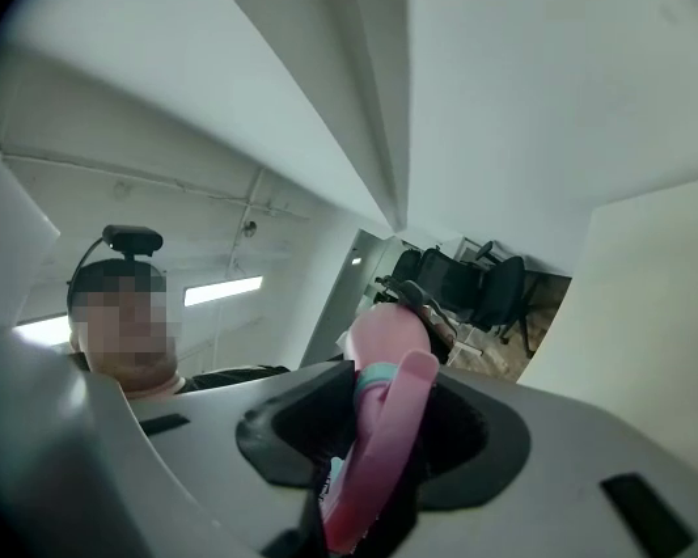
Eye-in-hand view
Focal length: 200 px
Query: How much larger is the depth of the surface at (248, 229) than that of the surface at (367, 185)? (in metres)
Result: 1.30 meters
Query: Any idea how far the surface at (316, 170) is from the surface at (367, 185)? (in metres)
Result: 0.37 meters
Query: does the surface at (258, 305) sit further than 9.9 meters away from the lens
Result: Nope
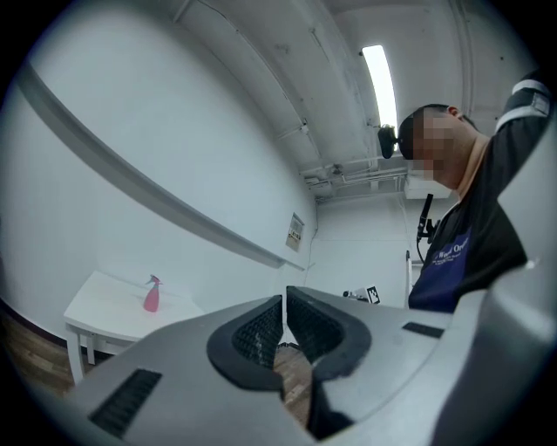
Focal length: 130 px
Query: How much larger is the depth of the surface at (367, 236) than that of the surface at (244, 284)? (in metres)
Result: 0.66 meters
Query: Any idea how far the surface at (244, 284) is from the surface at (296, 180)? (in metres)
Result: 1.87 meters
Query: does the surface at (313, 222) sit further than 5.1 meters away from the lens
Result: Nope
